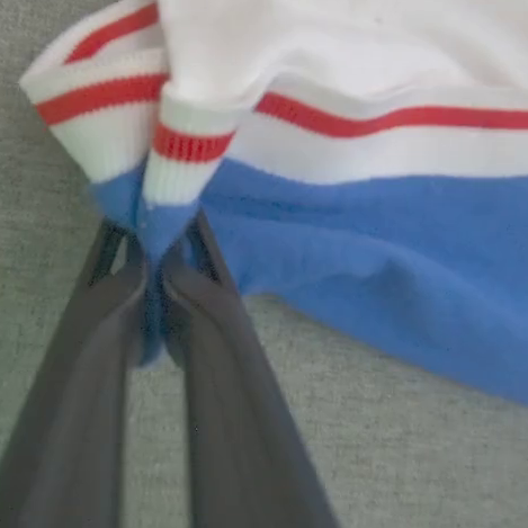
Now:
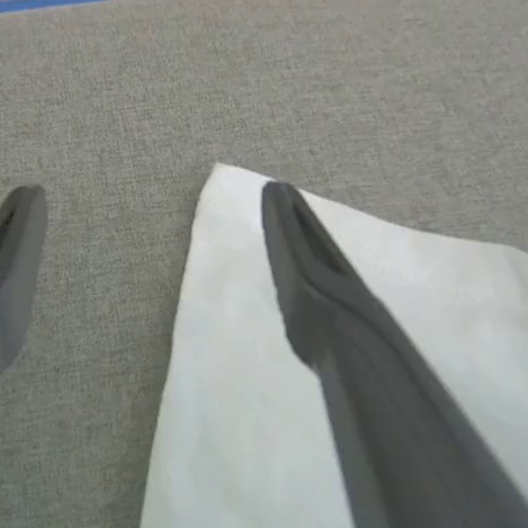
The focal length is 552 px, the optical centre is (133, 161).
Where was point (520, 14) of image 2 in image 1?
out of view
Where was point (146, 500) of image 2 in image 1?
out of view
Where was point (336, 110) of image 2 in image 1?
out of view
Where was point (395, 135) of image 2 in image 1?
out of view
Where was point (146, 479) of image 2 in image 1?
out of view
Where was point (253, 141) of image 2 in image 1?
out of view
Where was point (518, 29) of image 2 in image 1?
out of view
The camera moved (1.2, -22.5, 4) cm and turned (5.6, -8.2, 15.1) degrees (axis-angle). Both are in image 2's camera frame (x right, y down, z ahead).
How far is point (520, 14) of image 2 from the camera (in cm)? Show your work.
Same point in image 1: out of view, so can't triangulate
Estimated depth ~ 21.7 cm
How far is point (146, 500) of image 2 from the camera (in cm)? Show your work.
Same point in image 1: out of view, so can't triangulate
Estimated depth ~ 14.3 cm
